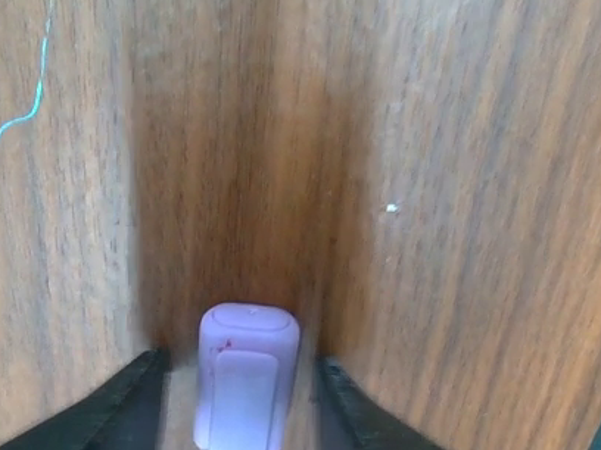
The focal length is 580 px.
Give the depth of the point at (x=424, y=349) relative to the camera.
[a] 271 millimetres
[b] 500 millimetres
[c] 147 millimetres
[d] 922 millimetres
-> c
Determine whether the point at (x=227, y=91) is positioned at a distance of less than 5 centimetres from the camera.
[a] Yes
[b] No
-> b
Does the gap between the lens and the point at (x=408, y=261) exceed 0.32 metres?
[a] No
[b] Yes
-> a
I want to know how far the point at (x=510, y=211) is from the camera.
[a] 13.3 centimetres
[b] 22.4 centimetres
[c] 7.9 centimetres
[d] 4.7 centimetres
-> a
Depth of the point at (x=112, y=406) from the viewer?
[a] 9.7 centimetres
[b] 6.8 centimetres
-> a
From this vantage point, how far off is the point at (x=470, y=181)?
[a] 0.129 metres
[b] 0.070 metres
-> a
